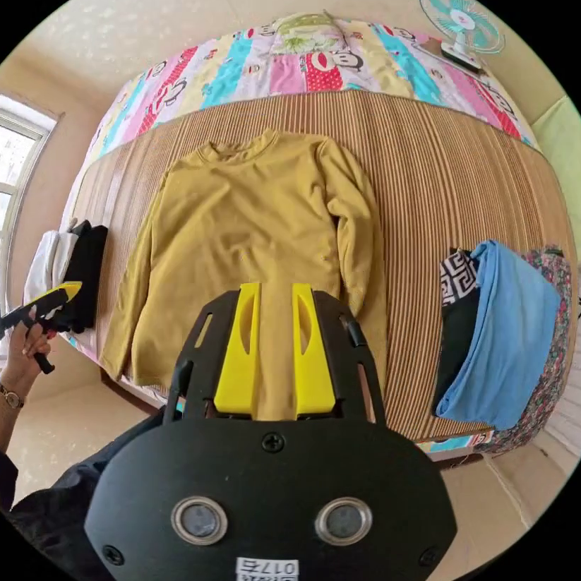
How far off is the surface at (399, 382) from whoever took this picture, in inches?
roughly 12.4 in
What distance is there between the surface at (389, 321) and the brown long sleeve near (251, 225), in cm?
roughly 31.1 cm
